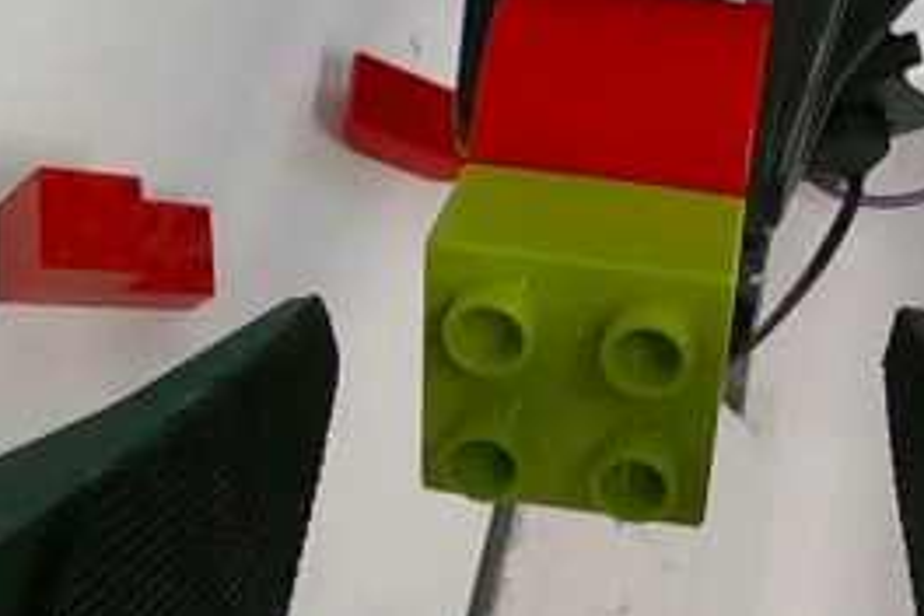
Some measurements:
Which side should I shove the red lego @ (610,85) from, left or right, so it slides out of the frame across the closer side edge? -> left
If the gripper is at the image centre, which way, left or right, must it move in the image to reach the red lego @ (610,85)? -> right
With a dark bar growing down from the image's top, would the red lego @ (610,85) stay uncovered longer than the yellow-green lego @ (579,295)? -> no
